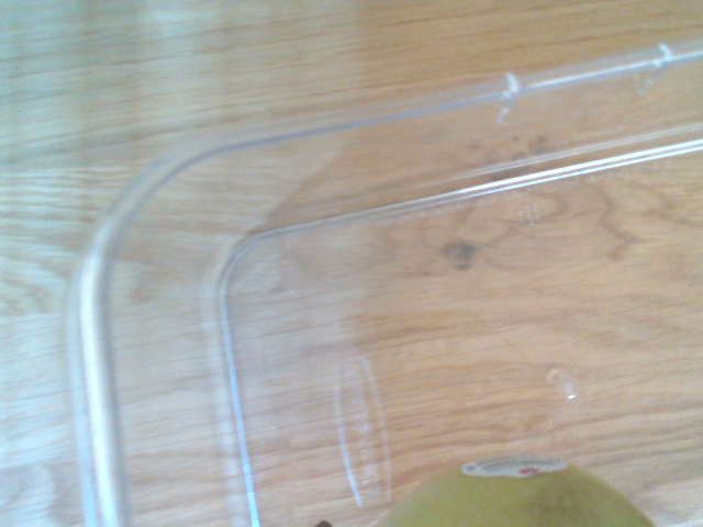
The depth of point x=484, y=141 is 40 centimetres.
The distance between the camera and point x=285, y=83 comes out to 40 centimetres.
The distance between the lens and point x=96, y=366 is 37 centimetres.
The image puts point x=469, y=58 at a depth of 40 centimetres.
The depth of point x=169, y=165 is 39 centimetres.
